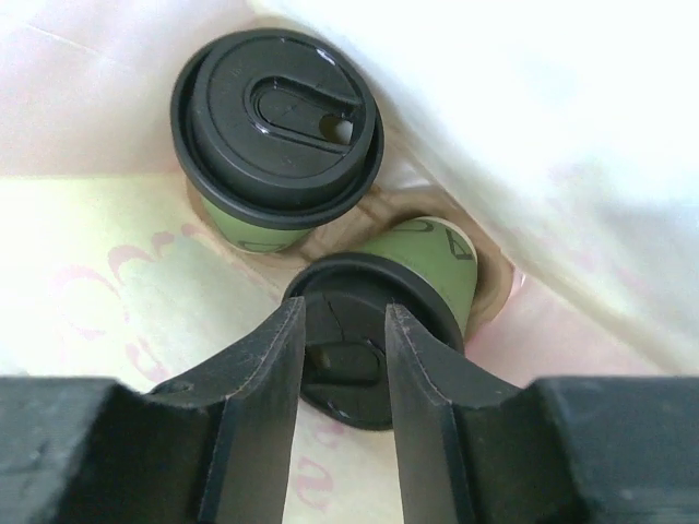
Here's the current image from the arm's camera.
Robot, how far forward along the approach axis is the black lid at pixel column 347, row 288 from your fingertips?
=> Approx. 1.6 centimeters.
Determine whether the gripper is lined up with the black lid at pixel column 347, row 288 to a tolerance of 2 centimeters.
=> yes
